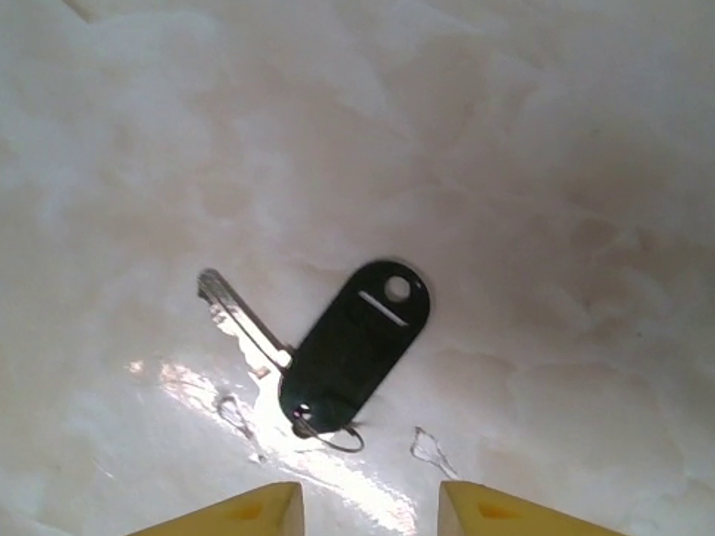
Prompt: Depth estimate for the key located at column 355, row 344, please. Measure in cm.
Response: 14.5 cm

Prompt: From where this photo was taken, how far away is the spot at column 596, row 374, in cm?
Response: 13.9 cm

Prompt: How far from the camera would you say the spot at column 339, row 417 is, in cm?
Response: 14.9 cm

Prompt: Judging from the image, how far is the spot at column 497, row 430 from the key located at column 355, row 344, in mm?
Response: 42 mm

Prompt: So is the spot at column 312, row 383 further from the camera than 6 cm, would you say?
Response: Yep

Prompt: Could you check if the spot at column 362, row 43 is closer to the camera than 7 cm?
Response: Nope

